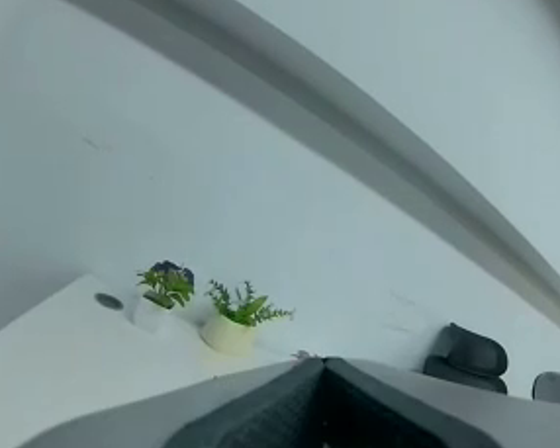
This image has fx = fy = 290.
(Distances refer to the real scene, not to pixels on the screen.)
The estimated distance from the point at <134, 339> to the point at <282, 55> is 29.4 inches.
The additional distance from the camera to the point at <551, 69>, beyond the point at <306, 249>, is 5.1 inches.
In the real scene, the point at <306, 249> and the point at <551, 69> are separated by 58.9 inches, point to point.
The distance between the camera and the point at <369, 81> comes out to 27.2 inches.
Seen from the camera, the point at <282, 55> lies at a depth of 28.2 inches.
Taking depth into account, the point at <167, 225> and the point at <130, 143> are 9.0 inches apart.
Looking at the point at <167, 225> and the point at <134, 339>, the one further back is the point at <167, 225>.
